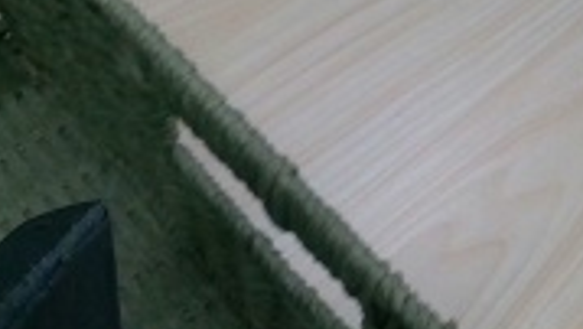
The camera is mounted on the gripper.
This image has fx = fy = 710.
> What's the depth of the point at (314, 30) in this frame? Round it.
about 35 centimetres
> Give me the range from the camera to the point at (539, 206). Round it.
about 29 centimetres
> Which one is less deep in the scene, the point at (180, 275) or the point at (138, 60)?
the point at (138, 60)
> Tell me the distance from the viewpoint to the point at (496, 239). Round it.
about 28 centimetres
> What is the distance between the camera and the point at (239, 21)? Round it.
about 35 centimetres
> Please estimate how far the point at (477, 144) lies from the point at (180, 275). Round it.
about 14 centimetres
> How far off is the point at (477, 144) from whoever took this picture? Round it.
about 31 centimetres
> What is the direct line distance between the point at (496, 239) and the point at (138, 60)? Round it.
about 17 centimetres
